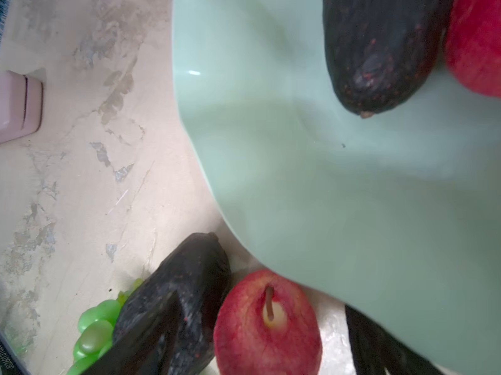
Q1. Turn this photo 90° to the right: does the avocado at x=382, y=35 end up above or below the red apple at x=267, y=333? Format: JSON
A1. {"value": "below"}

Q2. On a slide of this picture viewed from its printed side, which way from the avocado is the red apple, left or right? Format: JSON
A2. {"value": "left"}

